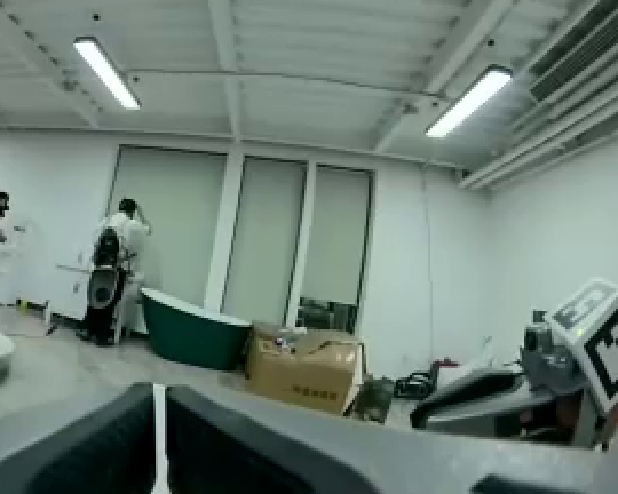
Input: The point at (312, 19) from the point at (40, 202), distance (m)? Round it. Digits only.
Output: 4.2
Input: What depth would a depth sensor at the camera report for the point at (317, 257) (m)? Round it. Digits only.
Output: 4.5
Input: how far away is the point at (312, 19) from the camera in this shot
(in m) Round it. Digits only.
Output: 2.4
Input: Compute the norm of the vector from the point at (447, 58) to the point at (317, 257). (in m) Round it. Digits only.
Output: 2.7
Input: Find the distance between the point at (273, 193) and the camera. (in m) Round it. Digits only.
Output: 4.6
Input: What's the distance to the point at (40, 202) from the camera position (m)? Round it. Digits only.
Output: 3.8
